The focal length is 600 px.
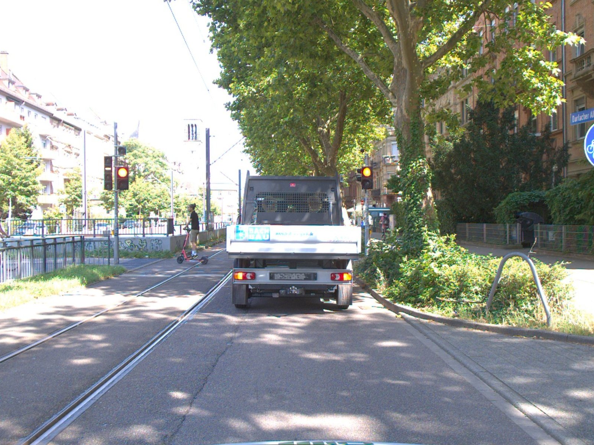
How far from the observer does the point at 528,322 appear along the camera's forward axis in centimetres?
801

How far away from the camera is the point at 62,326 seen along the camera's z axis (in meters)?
8.54

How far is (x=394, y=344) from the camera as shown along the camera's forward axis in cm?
736

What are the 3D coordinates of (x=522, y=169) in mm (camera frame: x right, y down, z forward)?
(11414, -2557, 30309)

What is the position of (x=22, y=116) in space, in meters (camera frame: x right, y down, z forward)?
(-32.31, -11.85, 70.27)

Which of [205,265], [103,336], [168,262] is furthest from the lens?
[168,262]

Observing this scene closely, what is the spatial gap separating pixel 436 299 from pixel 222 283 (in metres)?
6.42

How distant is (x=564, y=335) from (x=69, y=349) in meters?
5.91

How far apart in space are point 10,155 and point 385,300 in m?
44.7

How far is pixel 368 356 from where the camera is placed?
6.78 m

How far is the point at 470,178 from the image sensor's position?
29350 mm

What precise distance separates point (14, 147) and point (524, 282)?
49.6 metres

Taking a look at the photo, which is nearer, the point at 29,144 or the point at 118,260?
the point at 118,260

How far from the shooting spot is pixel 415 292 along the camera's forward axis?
1038cm

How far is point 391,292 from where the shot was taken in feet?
36.3

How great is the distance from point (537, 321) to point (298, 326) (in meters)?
3.26

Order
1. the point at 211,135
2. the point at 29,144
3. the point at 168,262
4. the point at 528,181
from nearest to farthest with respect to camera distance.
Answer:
the point at 168,262 → the point at 528,181 → the point at 211,135 → the point at 29,144

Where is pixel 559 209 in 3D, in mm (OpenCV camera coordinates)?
(9030, -430, 20693)

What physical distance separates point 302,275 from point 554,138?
23964mm

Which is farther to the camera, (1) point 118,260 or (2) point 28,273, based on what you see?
(1) point 118,260

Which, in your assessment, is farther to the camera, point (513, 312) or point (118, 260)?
point (118, 260)

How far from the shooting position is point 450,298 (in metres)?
9.27

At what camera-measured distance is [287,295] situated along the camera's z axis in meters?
10.4
